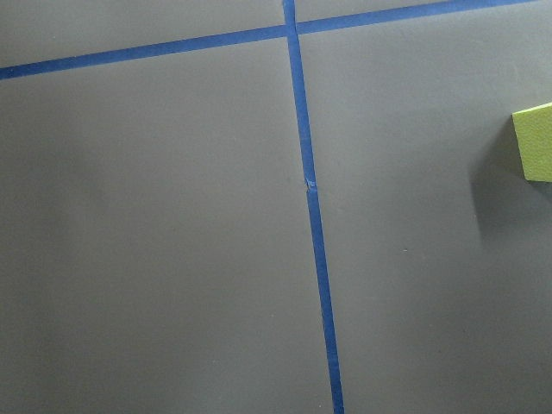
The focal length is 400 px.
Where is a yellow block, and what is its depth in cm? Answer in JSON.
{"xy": [535, 142], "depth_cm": 32.2}
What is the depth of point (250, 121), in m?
0.35
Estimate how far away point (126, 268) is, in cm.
36.3
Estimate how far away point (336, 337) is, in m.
0.37
